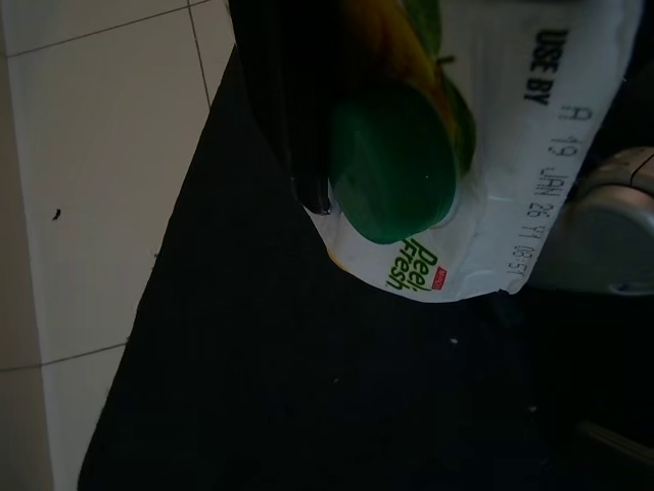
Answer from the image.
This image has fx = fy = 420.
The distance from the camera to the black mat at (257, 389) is 44.8 centimeters.
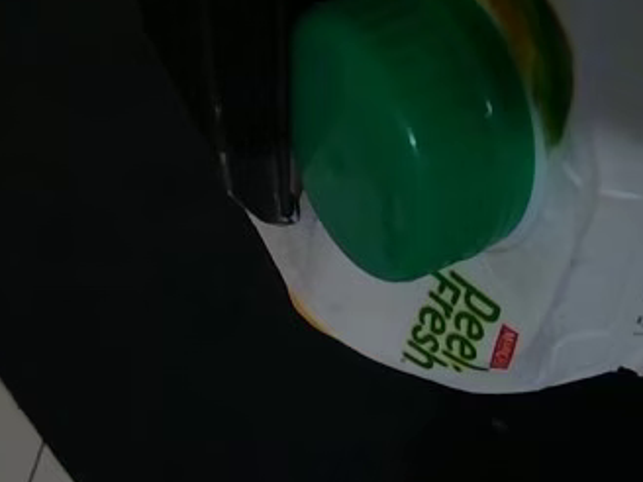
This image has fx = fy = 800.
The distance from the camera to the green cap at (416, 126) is 6.8 centimeters.
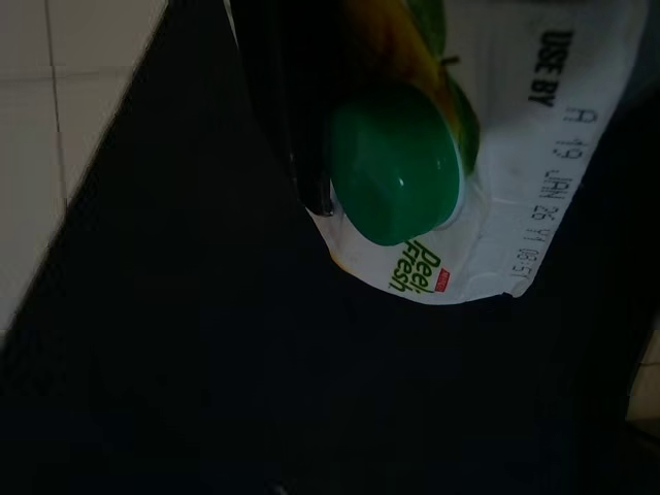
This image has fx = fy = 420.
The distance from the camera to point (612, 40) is 8.4 centimeters.
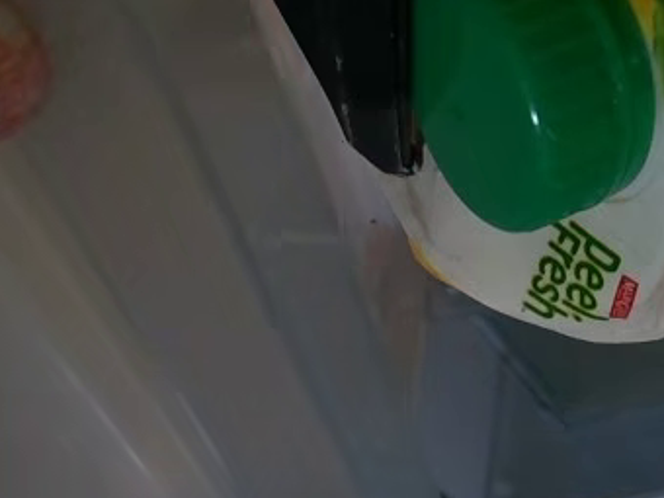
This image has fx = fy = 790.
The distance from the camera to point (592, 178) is 6.9 centimeters.
